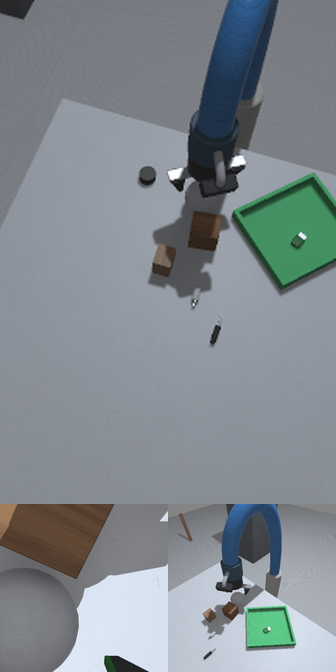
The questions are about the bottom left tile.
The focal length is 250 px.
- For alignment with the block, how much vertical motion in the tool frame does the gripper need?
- 57 mm up.
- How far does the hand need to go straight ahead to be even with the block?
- 17 mm.
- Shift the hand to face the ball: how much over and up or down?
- 0 mm left / 16 mm up.
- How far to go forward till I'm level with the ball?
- 6 mm.
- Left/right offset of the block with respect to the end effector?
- 13 mm right.
